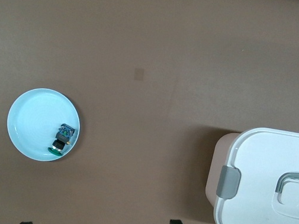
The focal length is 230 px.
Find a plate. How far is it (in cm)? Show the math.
Position in the image: (32, 120)
Opposite edges: (17, 98), (70, 151)
Size in pixels = sqrt((70 - 17)^2 + (151 - 98)^2) = 75 px
Actual size ≈ 18.7 cm
Depth = focal length * actual size / size in pixels = 230 * 18.7 / 75 = 57.3 cm
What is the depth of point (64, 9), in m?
0.560
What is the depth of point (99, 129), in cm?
59.5
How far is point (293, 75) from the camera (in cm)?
57.1
